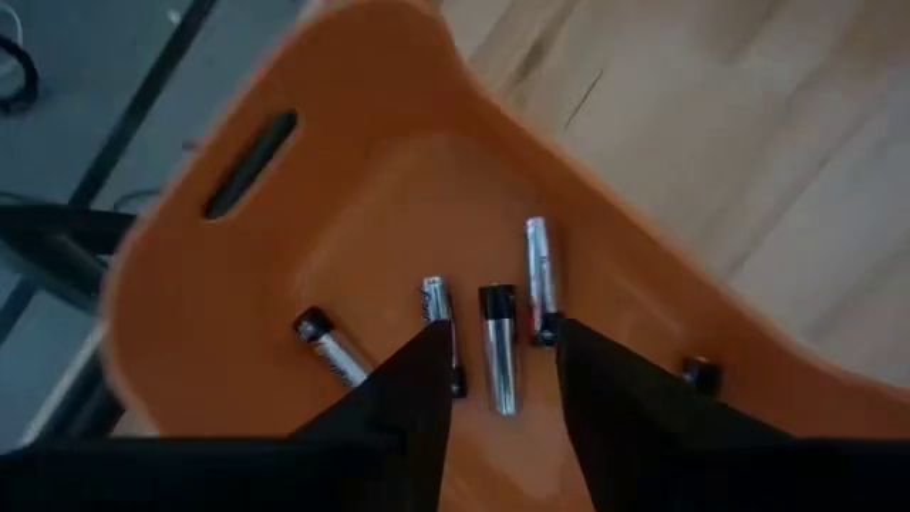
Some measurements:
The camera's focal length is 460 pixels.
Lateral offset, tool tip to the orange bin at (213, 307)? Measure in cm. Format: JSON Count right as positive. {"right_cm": -9.8}
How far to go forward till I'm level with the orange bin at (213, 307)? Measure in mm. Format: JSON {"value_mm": 52}
